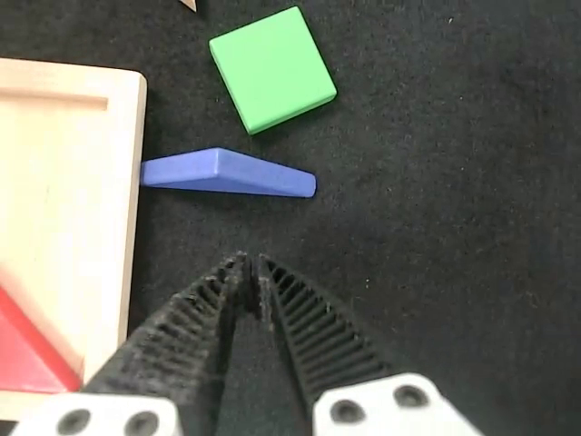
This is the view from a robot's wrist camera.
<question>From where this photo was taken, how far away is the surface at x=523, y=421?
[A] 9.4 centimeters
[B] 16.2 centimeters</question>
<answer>[B] 16.2 centimeters</answer>
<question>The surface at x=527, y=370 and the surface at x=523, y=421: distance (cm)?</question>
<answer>2.0 centimeters</answer>
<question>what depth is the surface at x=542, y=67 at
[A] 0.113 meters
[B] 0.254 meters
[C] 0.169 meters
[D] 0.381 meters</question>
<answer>[C] 0.169 meters</answer>
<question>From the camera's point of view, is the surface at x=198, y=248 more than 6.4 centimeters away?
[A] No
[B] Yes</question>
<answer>[B] Yes</answer>
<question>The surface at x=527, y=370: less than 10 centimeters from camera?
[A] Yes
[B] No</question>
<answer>[B] No</answer>
